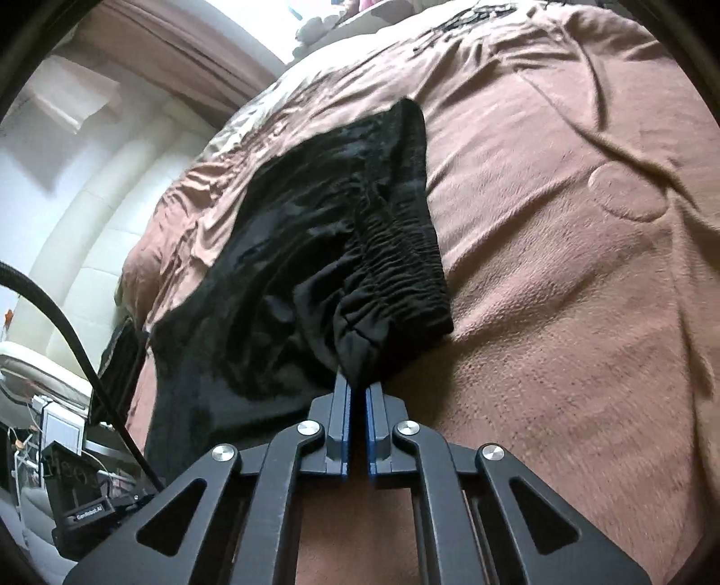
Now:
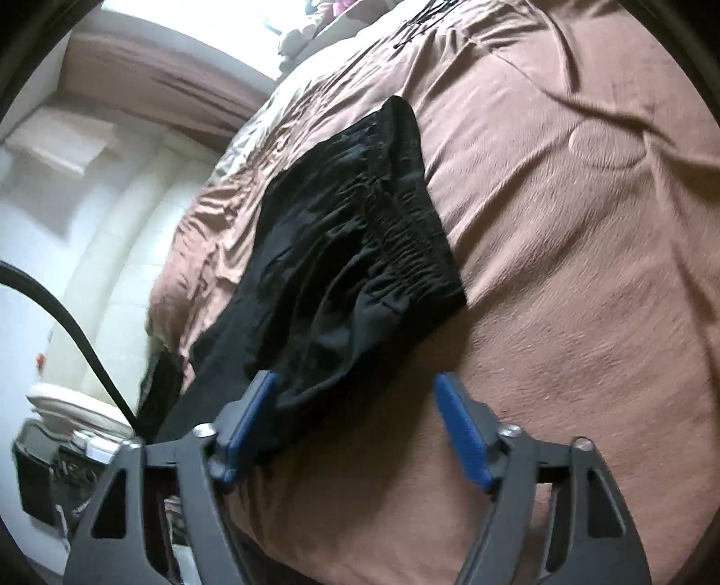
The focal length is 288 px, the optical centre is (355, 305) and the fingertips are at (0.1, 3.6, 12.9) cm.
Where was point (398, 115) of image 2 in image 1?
[406, 118]
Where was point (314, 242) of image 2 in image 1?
[293, 238]
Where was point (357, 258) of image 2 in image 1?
[335, 265]
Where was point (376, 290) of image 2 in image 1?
[351, 311]
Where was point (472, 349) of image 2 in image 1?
[454, 389]
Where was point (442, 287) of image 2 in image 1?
[426, 312]
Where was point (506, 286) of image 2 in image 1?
[502, 327]
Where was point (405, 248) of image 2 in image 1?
[389, 258]
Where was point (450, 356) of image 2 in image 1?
[428, 392]
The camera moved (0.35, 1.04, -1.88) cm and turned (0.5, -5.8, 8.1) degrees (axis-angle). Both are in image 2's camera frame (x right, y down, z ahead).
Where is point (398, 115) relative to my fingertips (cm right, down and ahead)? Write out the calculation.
Match in image 1: (406, 118)
Lens distortion: too large to triangulate
Estimated depth ≈ 25.1 cm
Right of the camera ≈ 4.4 cm
Down from the camera ≈ -19.9 cm
From the fingertips = (right, down, depth) − fingertips = (4.4, -19.9, 25.1) − (0.1, 3.6, 12.9) = (4.3, -23.5, 12.2) cm
Between the fingers? no
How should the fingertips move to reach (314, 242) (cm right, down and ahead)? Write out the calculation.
Match in image 1: (293, 238)
Lens distortion: small
Without the rotation = (293, 238) rotated by (-0.5, 5.8, -8.1) degrees = (315, 249)
Parallax in y = 249 − 242 = 7 px, too small to triangulate
Estimated depth ≈ 24.9 cm
Right of the camera ≈ -3.7 cm
Down from the camera ≈ -5.5 cm
From the fingertips = (right, down, depth) − fingertips = (-3.7, -5.5, 24.9) − (0.1, 3.6, 12.9) = (-3.8, -9.1, 12.0) cm
Between the fingers? no
